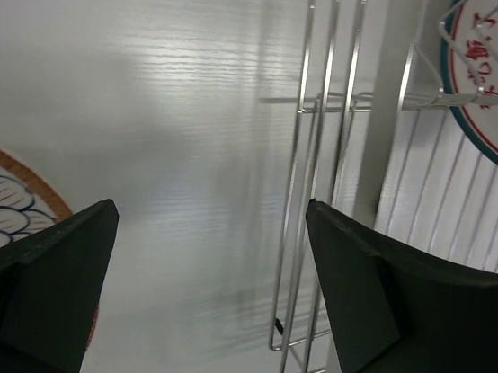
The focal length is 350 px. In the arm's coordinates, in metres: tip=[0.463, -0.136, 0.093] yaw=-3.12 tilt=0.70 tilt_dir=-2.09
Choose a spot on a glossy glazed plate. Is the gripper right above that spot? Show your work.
Glossy glazed plate: at (484, 124)
Going straight down, the gripper lands at: (164, 162)
Offset right in the image: about 0.227 m
Offset up in the image: about 0.013 m
Image right, in the arm's axes = (cos(yaw), sin(yaw)) = (cos(-3.12), sin(-3.12)) = (-1.000, -0.022)
Image up, in the arm's axes = (-sin(yaw), cos(yaw)) = (0.022, -1.000)
Move = offset right * image right + offset up * image up = 0.227 * (-1.000, -0.022) + 0.013 * (0.022, -1.000) = (-0.227, -0.018) m
New position = tip + move = (0.463, -0.136) + (-0.227, -0.018) = (0.236, -0.154) m
Length of the move = sqrt((-0.227)^2 + (-0.018)^2) = 0.228 m
Lined up (within 0.02 m)? 0.228 >= 0.02, so no
